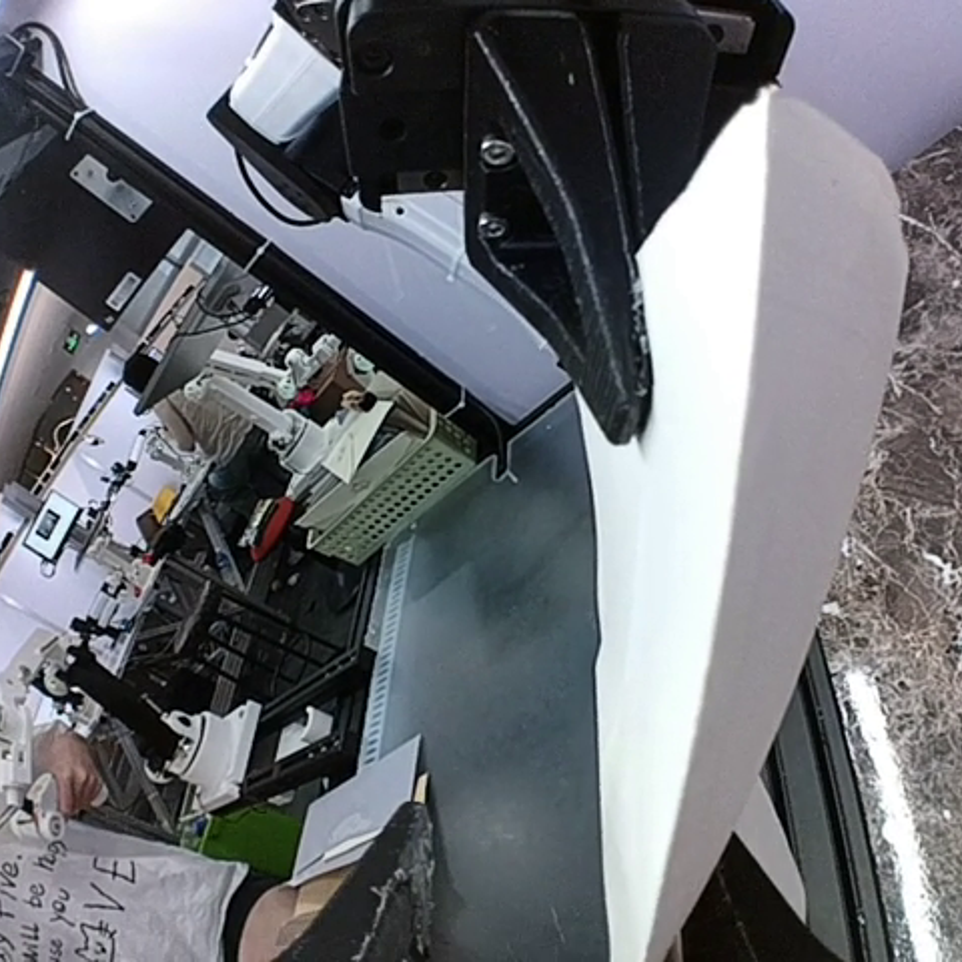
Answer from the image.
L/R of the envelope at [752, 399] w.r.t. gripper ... Right
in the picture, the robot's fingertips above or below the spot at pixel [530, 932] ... Above
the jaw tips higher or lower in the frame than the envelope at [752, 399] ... Lower
